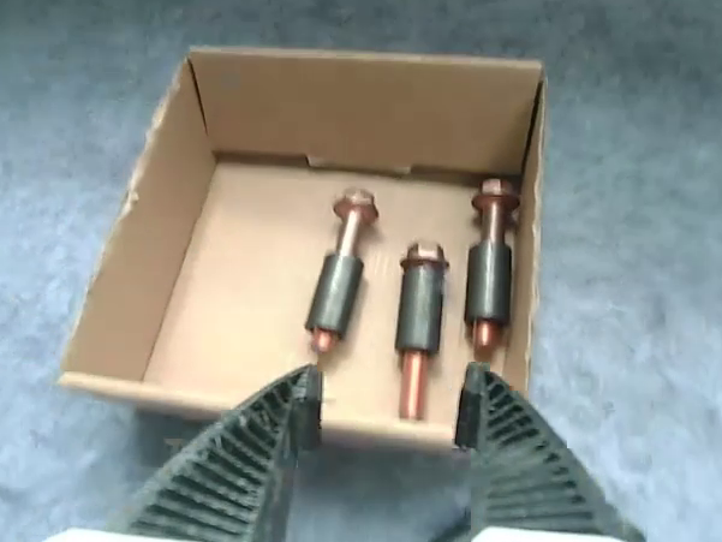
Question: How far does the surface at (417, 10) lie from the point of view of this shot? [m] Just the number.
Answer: 0.308

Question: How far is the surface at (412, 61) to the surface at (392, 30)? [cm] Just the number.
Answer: 10.1

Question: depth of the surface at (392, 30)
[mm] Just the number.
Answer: 303

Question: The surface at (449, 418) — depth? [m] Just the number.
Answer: 0.211

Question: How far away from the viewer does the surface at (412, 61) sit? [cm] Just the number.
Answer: 21.6

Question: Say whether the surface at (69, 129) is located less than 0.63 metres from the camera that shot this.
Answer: Yes.

